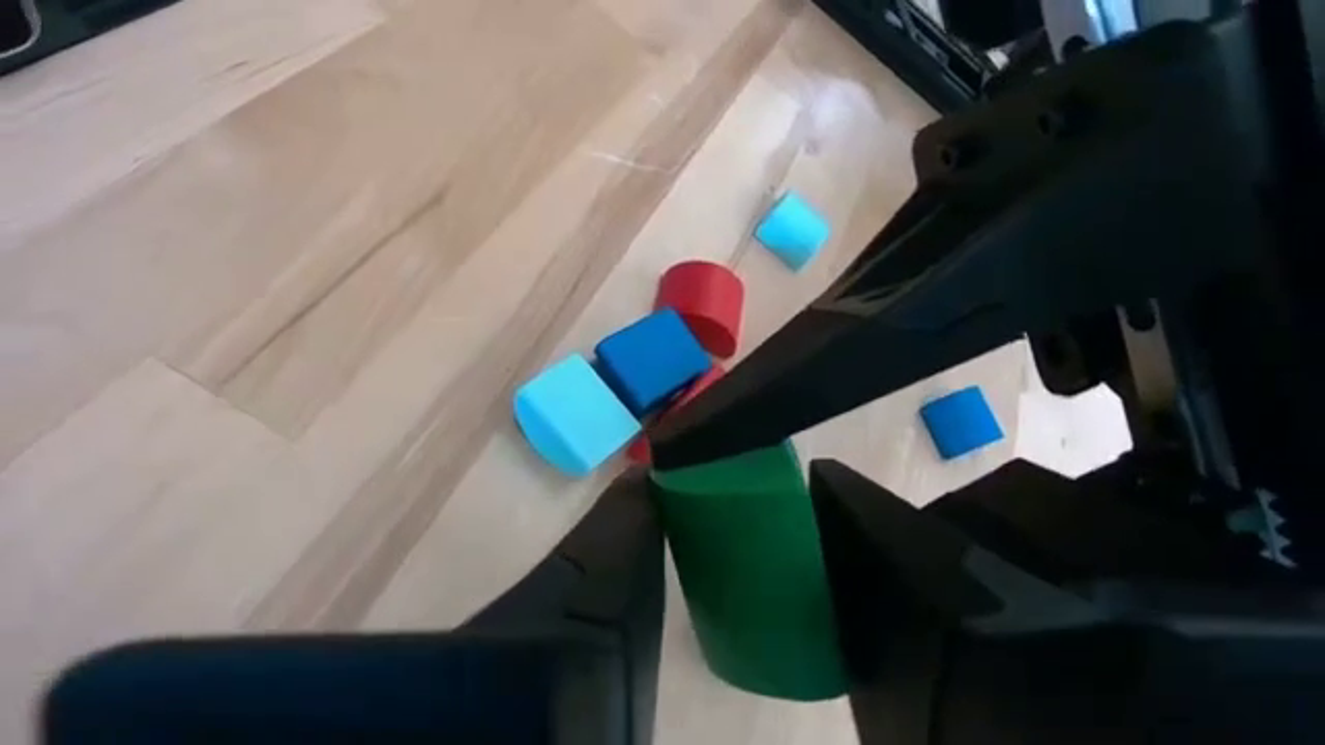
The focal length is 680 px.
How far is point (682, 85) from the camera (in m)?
0.36
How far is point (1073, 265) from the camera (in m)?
0.09
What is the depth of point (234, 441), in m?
0.19
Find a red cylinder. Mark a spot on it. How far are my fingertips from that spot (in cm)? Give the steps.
Where the fingertips would meet: pixel (728, 489), depth ≈ 10.9 cm
Red cylinder: pixel (704, 309), depth ≈ 27.5 cm
Forward = object depth − fingertip depth = 27.5 − 10.9 = 16.6 cm
Right of the fingertips ≈ 0.6 cm
Down from the fingertips ≈ -4.5 cm
Distance = √(forward² + right² + down²) = √(16.6² + 0.6² + (-4.5)²) = 17.2 cm
